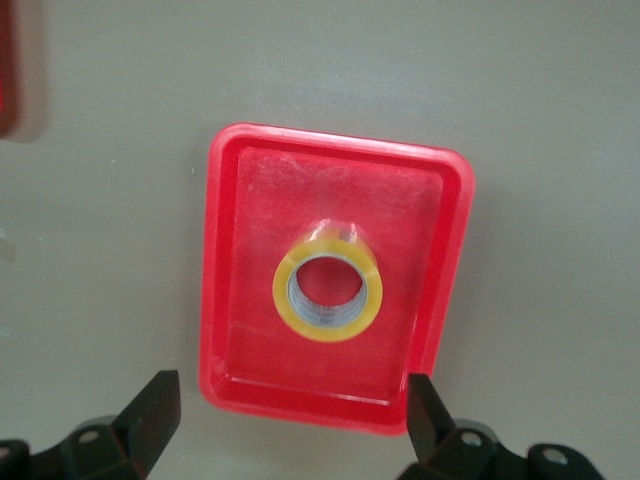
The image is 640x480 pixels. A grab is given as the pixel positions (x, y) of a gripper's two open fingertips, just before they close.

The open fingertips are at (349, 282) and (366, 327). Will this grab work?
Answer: No

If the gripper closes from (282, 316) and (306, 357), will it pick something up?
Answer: No

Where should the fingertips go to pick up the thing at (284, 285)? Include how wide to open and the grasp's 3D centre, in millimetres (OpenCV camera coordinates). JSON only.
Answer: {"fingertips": [[268, 271], [306, 278]], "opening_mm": 42, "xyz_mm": [-39, 36, 423]}

